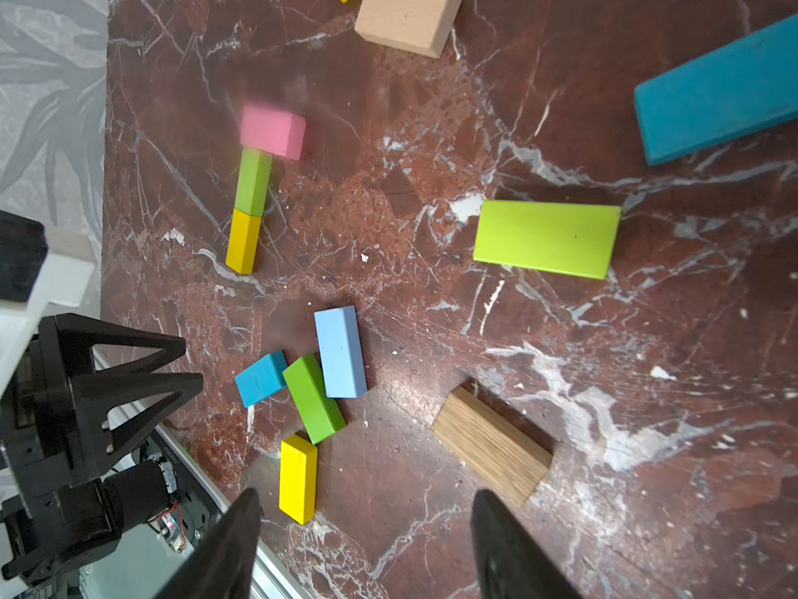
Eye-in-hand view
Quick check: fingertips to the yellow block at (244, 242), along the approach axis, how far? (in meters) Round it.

0.23 m from the fingertips.

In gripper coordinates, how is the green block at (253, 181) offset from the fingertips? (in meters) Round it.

Roughly 0.10 m to the left, 0.04 m up and 0.24 m forward.

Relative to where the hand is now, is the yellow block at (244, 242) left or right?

Looks like left.

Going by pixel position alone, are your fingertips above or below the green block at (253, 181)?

The fingertips appear below the green block at (253, 181) in the picture.

